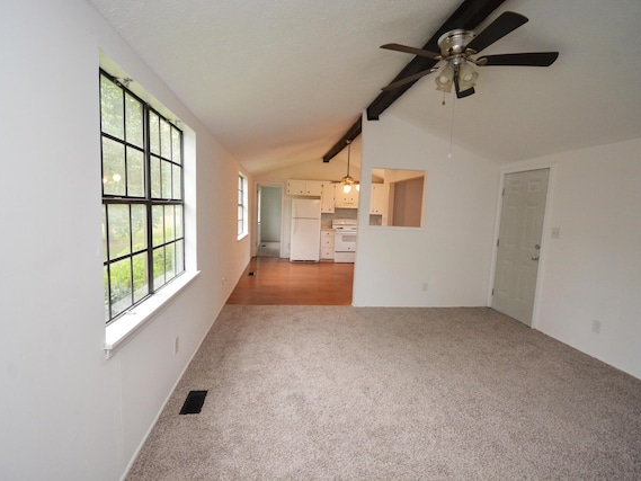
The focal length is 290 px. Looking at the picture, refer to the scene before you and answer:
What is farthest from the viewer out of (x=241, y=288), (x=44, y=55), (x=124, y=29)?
(x=241, y=288)

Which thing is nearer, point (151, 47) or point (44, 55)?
point (44, 55)

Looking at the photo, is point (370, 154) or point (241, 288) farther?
point (241, 288)

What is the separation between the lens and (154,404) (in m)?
1.83

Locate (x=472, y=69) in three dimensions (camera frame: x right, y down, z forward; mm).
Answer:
(988, -1114, 1903)

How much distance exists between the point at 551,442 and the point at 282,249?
6769 mm

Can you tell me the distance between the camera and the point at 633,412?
2.10 meters

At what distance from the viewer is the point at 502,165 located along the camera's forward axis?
13.7 feet

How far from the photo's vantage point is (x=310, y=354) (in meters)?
2.79

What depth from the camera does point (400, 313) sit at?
403cm

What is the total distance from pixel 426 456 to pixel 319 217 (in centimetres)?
620

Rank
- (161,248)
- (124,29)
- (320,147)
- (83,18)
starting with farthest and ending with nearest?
(320,147) > (161,248) > (124,29) > (83,18)

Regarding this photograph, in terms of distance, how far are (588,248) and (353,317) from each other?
2.64 m

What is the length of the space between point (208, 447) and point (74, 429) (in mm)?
785

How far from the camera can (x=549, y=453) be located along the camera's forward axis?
1727 millimetres

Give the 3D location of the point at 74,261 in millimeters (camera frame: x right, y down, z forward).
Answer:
(-941, 82, 1118)

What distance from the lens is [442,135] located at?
13.3 feet

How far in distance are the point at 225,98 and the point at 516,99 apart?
2.57 meters

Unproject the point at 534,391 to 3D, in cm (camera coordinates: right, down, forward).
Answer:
(170, 120, 233)

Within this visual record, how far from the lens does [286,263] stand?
24.2ft

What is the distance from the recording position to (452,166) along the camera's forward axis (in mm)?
4195

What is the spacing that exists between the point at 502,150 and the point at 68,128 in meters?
4.30
